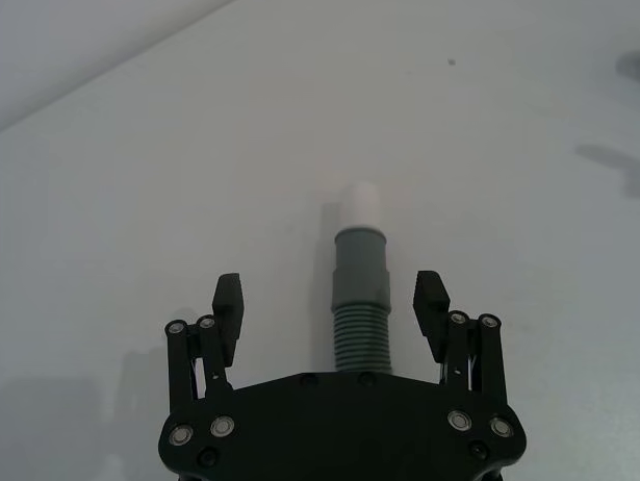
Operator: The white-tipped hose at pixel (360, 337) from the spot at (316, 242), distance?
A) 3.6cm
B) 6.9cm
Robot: B) 6.9cm
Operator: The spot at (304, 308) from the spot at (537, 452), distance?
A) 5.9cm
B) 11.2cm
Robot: B) 11.2cm
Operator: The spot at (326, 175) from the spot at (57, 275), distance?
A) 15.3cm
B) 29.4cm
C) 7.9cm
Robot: A) 15.3cm
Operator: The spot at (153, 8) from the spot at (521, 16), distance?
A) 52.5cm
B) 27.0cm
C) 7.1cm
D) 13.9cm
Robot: B) 27.0cm
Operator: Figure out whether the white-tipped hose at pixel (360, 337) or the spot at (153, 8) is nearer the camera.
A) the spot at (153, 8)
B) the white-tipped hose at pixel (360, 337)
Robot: B) the white-tipped hose at pixel (360, 337)
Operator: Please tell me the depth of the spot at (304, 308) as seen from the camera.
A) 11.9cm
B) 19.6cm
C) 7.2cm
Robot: B) 19.6cm
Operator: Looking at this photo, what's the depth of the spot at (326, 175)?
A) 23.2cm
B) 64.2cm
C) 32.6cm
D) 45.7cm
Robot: A) 23.2cm
